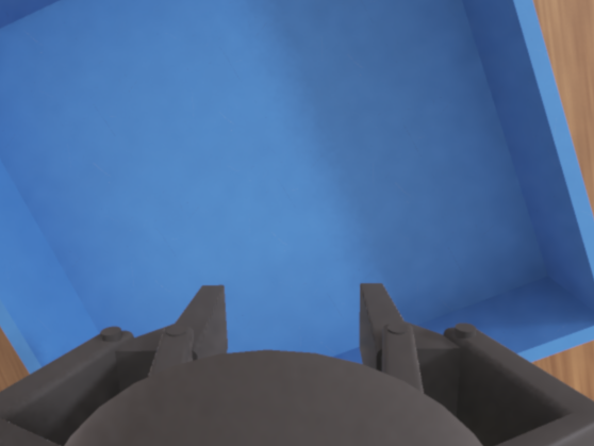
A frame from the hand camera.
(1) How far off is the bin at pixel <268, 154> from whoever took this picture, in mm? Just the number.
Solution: 239
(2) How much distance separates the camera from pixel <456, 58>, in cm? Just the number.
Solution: 22.8
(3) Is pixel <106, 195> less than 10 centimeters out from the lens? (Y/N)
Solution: N
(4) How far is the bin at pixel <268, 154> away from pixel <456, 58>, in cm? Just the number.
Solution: 9.2
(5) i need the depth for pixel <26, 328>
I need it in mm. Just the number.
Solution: 212
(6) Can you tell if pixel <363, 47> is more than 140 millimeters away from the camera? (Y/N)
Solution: Y
